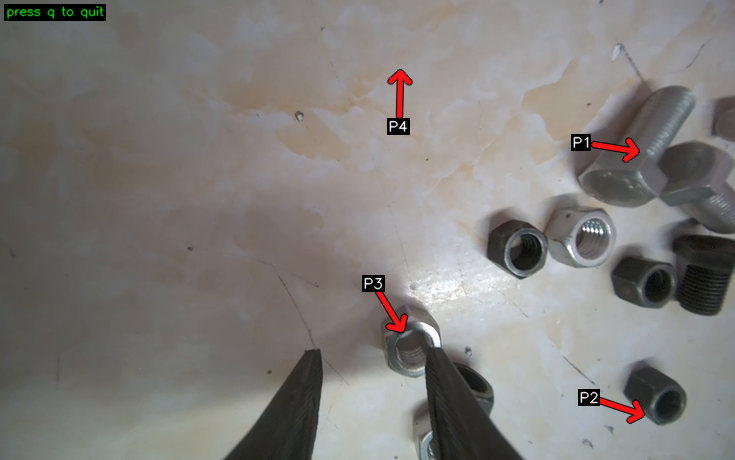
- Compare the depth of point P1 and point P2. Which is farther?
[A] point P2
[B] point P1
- [A]
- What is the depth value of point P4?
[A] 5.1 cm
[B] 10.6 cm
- [B]
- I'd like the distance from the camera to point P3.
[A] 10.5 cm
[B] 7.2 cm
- [A]
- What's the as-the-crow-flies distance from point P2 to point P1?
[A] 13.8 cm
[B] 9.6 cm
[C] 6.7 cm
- [A]
